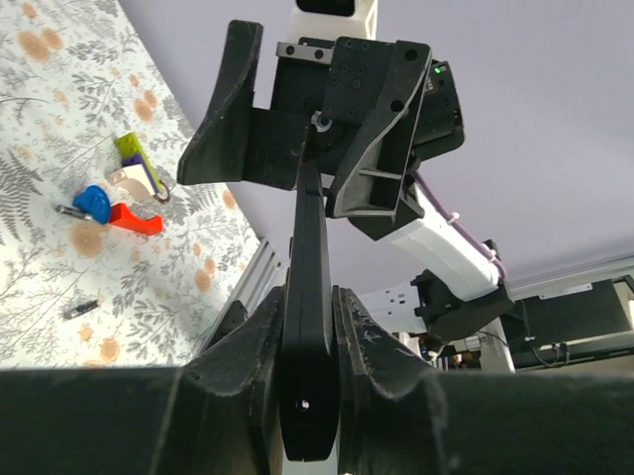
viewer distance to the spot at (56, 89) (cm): 57.2
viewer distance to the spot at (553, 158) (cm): 77.3
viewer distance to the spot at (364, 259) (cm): 95.6
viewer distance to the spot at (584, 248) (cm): 85.0
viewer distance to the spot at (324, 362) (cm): 9.0
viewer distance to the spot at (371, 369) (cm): 7.7
